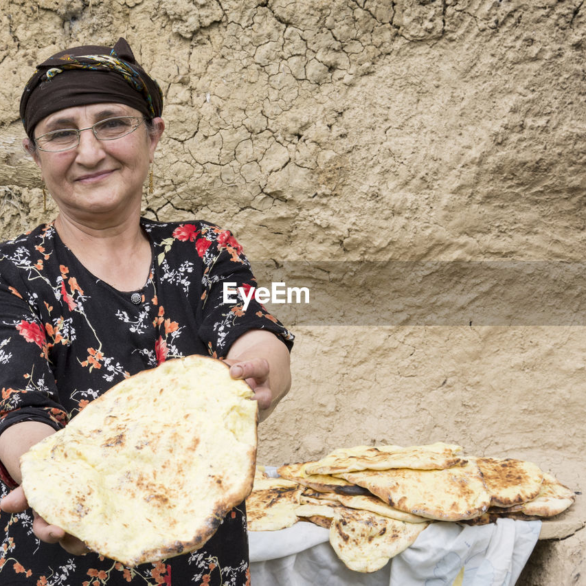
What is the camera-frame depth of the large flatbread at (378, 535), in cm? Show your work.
Opposite edges: (333, 509), (426, 527)
Actual size across the view ~ 27.9 cm
Size in the image = sqrt((426 - 333)**2 + (527 - 509)**2) = 95 px
Focal length ~ 780 px
Distance from the camera = focal length * actual size / size in the image = 780 * 27.9 / 95 = 229.1 cm
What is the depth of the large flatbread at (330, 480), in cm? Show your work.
Opposite edges: (286, 464), (367, 495)
Actual size across the view ~ 28.3 cm
Size in the image = sqrt((367 - 286)**2 + (495 - 464)**2) = 87 px
Distance from the camera = focal length * actual size / size in the image = 780 * 28.3 / 87 = 253.7 cm
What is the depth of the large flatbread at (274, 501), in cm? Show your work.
Opposite edges: (245, 504), (299, 504)
Actual size across the view ~ 17.2 cm
Size in the image = 299 - 245 = 54 px
Distance from the camera = focal length * actual size / size in the image = 780 * 17.2 / 54 = 248.4 cm
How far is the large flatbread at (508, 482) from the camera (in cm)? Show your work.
Opposite edges: (483, 481), (542, 481)
Actual size across the view ~ 20.0 cm
Size in the image = 542 - 483 = 59 px
Distance from the camera = focal length * actual size / size in the image = 780 * 20.0 / 59 = 264.4 cm
